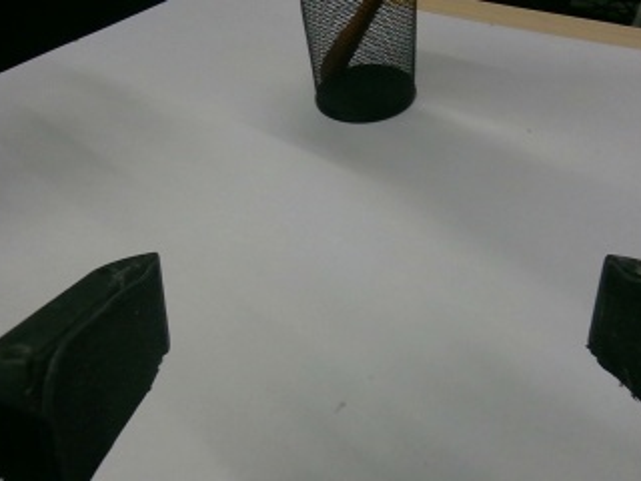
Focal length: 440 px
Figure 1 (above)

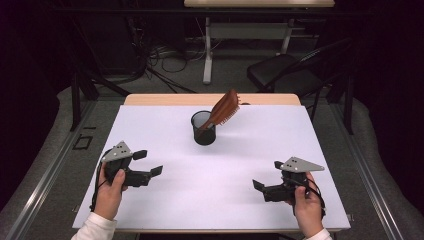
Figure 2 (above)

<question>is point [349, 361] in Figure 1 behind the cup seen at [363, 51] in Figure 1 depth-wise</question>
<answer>no</answer>
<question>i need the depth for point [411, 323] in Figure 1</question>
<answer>Roughly 8.4 inches.</answer>
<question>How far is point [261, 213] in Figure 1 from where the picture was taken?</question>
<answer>Estimated at 11.1 inches.</answer>
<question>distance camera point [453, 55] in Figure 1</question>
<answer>About 15.1 inches.</answer>
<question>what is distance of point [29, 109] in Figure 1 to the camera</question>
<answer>That's 16.6 inches.</answer>
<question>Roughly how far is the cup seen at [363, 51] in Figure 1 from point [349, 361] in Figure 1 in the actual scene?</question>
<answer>Looks like 8.1 inches.</answer>
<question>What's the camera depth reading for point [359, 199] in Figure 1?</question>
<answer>It's about 10.9 inches away.</answer>
